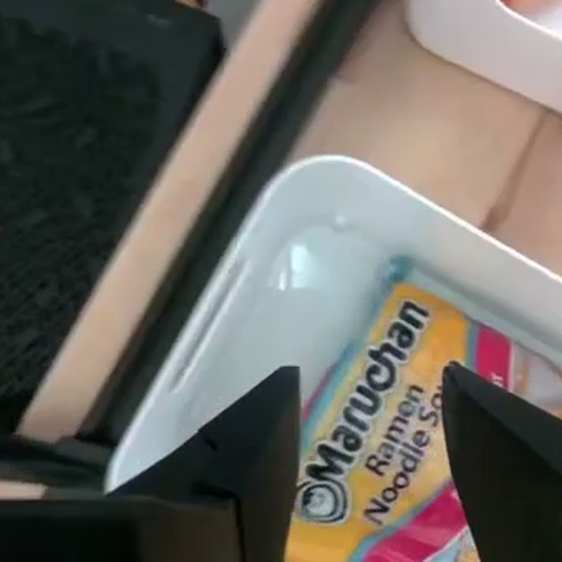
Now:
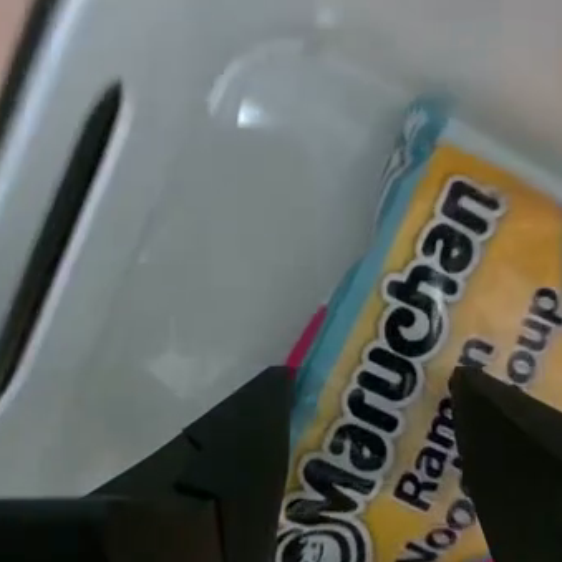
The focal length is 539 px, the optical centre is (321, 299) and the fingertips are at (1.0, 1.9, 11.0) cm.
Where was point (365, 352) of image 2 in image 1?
[354, 386]
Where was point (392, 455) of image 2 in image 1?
[364, 444]
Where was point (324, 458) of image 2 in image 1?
[327, 443]
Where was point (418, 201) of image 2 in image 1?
[386, 310]
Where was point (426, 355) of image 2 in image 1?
[387, 391]
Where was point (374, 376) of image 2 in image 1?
[358, 400]
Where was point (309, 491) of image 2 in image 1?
[318, 460]
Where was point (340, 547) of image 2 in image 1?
[333, 497]
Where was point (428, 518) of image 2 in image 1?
[383, 481]
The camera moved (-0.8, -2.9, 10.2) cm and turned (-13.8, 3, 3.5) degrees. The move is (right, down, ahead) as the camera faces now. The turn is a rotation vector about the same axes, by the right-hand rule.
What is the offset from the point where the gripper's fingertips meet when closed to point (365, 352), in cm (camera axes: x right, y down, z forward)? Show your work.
Same point in image 1: (354, 386)
Lens distortion: small
Without the rotation = (354, 386) rotated by (13.8, -3, -3.5) degrees = (327, 254)
Disparity in y = 254 - 352 = -98 px
Pixels from centre = 254 - 299 = -45 px
Depth = (focal length * move down - pixels from centre * move ahead) / disparity = (539 * (-2.9) - (-45) * 10.2) / (-98) = (-1563.1 - (-459)) / (-98) = -1104.1 / (-98) = 11.3 cm
Right of the camera = (x - centre x) * depth / focal length = (365 - 321) * 11.3 / 539 = 0.9 cm
Down from the camera = (y - centre y) * depth / focal length = (352 - 299) * 11.3 / 539 = 1.1 cm
Offset = (right, down, depth) - fingertips = (0.9, 1.1, 11.3) - (1.0, 1.9, 11.0) = (-0.1, -0.8, 0.3) cm
Would closing now pinch that exact spot? maybe
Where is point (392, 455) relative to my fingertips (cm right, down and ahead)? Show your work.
Same point in image 1: (364, 444)
Lens distortion: small
Without the rotation = (364, 444) rotated by (13.8, -3, -3.5) degrees = (339, 309)
Disparity in y = 309 - 455 = -146 px
Pixels from centre = 309 - 299 = 10 px
Depth = (focal length * move down - pixels from centre * move ahead) / disparity = (539 * (-2.9) - 10 * 10.2) / (-146) = (-1563.1 - 102) / (-146) = -1665.1 / (-146) = 11.4 cm
Right of the camera = (x - centre x) * depth / focal length = (392 - 321) * 11.4 / 539 = 1.5 cm
Down from the camera = (y - centre y) * depth / focal length = (455 - 299) * 11.4 / 539 = 3.3 cm
Offset = (right, down, depth) - fingertips = (1.5, 3.3, 11.4) - (1.0, 1.9, 11.0) = (0.5, 1.4, 0.4) cm
Would closing now pinch that exact spot? maybe
